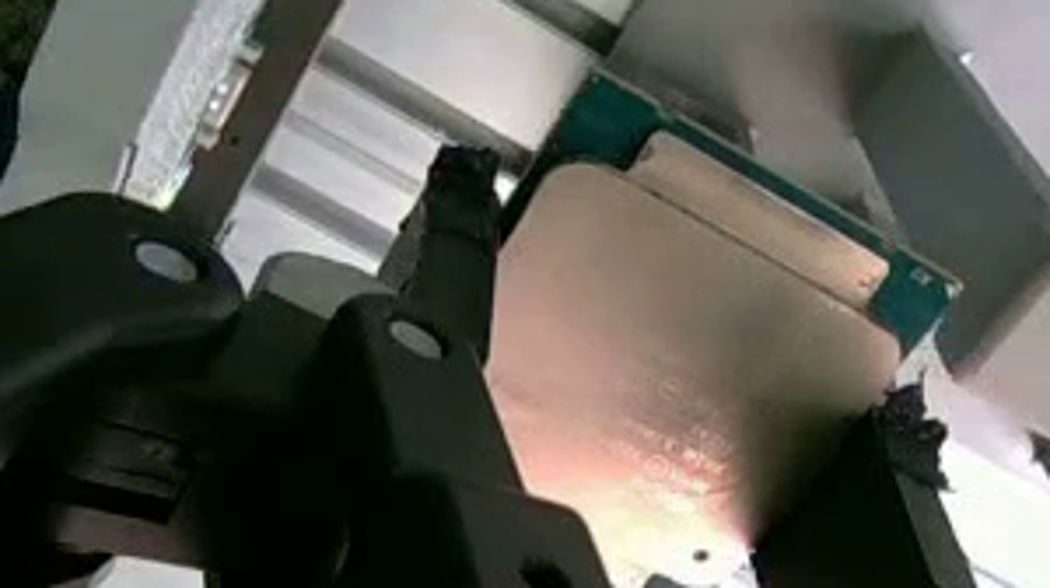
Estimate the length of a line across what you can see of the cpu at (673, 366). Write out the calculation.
Real size ≈ 4.1 cm
Edge pixels: (497, 260), (823, 458)
Size in the image = sqrt((823 - 497)^2 + (458 - 260)^2) = 381 px
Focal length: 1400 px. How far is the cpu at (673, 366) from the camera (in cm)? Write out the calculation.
Depth = focal length * real size / size in the image = 1400 * 4.1 / 381 = 15.1 cm
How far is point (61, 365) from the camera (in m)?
0.091
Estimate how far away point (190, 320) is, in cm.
10.0
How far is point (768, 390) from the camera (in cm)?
14.4
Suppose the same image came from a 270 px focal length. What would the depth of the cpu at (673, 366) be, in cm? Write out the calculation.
Depth = focal length * real size / size in the image = 270 * 4.1 / 381 = 2.9 cm
